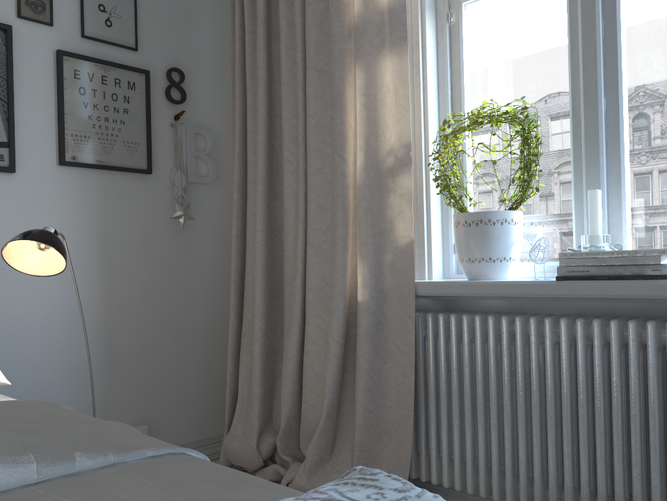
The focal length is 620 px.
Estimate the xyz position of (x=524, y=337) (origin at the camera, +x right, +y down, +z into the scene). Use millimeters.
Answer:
(541, 245, 1745)

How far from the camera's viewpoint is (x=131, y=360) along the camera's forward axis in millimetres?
2392

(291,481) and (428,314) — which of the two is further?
(291,481)

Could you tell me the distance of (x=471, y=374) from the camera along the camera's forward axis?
6.18ft

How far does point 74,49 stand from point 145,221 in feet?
2.24

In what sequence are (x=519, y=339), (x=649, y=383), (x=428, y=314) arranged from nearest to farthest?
(x=649, y=383) < (x=519, y=339) < (x=428, y=314)

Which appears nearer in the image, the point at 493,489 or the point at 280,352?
the point at 493,489

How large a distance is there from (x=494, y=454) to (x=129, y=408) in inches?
55.0

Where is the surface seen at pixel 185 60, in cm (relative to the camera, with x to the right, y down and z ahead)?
(-63, -81, 263)

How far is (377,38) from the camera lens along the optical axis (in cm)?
201

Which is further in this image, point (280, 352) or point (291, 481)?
point (280, 352)

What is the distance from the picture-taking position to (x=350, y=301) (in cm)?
206

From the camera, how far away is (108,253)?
2345 mm

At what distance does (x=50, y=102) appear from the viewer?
222cm

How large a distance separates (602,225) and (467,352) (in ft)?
1.77

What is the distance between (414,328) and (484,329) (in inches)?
8.5

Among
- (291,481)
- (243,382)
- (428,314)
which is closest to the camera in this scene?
(428,314)

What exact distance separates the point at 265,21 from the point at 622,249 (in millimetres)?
1488

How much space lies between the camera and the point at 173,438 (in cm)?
251

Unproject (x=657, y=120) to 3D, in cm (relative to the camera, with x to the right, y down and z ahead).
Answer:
(91, -36, 175)

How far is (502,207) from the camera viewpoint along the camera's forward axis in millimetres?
2074

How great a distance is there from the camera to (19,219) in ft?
6.96

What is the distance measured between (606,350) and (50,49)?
2.08m
